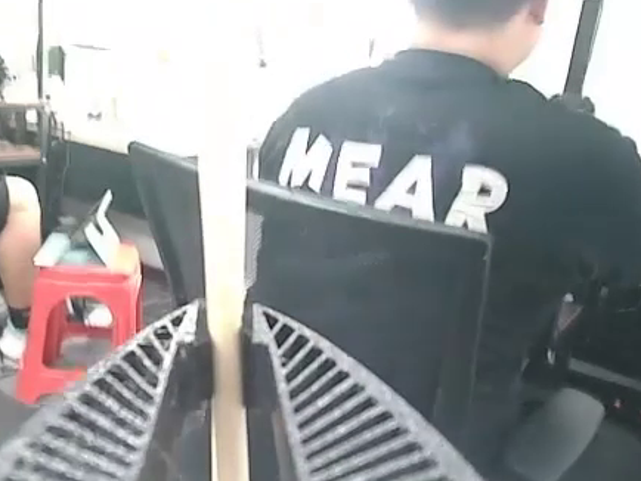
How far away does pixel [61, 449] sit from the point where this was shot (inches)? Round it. 3
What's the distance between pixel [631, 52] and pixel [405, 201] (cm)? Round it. 129
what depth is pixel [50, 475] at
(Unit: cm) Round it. 8
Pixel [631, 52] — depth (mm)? 1687
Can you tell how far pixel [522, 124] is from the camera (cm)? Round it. 64
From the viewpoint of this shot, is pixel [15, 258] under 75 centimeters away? nope
